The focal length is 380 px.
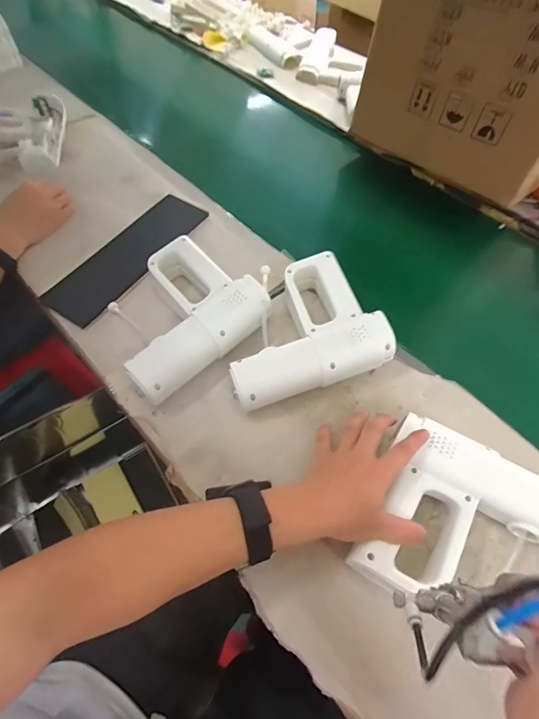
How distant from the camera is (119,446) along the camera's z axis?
3.752ft

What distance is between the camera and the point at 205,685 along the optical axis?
1.456 ft

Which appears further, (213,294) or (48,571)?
(213,294)

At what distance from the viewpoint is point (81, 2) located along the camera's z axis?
6.559 feet

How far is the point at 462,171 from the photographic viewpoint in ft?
2.275

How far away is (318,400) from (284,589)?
21.9 cm

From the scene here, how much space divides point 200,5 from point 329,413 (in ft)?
5.003

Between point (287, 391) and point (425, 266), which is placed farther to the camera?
point (425, 266)

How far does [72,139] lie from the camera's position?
0.838 meters

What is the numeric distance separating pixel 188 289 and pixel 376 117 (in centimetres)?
53.1

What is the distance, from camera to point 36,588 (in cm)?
26.7

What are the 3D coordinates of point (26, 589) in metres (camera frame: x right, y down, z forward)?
(-0.171, 0.162, 0.265)

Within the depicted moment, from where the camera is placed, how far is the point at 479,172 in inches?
26.63

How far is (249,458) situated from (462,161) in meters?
0.654

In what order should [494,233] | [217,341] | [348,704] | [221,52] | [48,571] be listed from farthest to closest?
[221,52], [494,233], [217,341], [348,704], [48,571]

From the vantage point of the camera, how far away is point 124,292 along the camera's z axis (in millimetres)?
588

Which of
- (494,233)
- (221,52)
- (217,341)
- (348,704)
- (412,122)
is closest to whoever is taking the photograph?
(348,704)

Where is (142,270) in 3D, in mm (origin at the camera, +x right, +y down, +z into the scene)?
(-206, -143, 608)

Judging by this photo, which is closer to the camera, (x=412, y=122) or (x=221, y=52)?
(x=412, y=122)

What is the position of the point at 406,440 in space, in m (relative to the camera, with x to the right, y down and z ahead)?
(0.142, 0.084, 0.390)

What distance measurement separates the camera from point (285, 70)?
1053 millimetres

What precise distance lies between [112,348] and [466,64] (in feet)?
2.369

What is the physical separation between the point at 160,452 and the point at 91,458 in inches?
30.61
